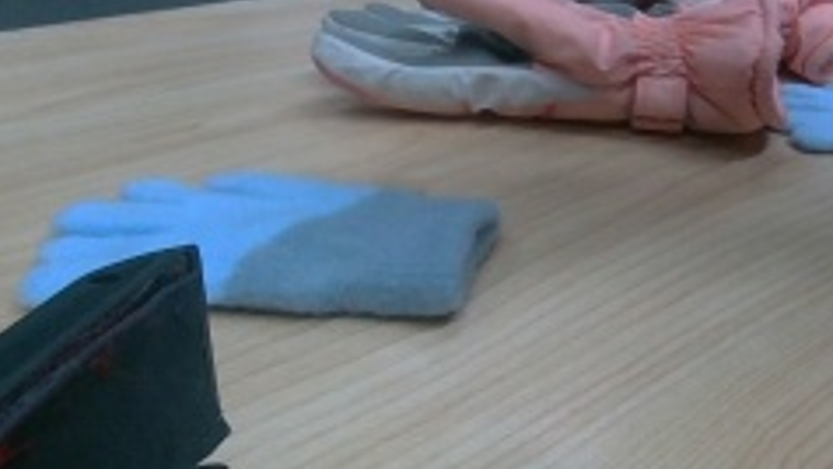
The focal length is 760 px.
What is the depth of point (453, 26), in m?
0.347
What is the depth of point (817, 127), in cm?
33.0
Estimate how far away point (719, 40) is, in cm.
30.4
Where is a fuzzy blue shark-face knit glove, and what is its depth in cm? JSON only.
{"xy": [320, 246], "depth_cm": 22.2}
